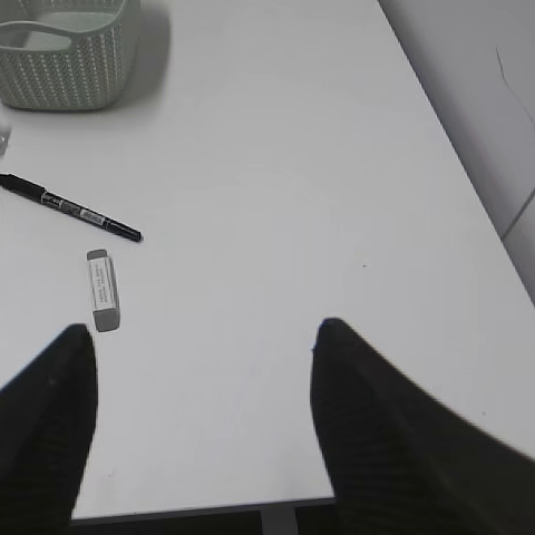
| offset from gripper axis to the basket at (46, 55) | left by 0.128 metres / up by 0.029 metres |
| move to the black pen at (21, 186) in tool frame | left by 0.148 metres / down by 0.070 metres / forward by 0.342 metres |
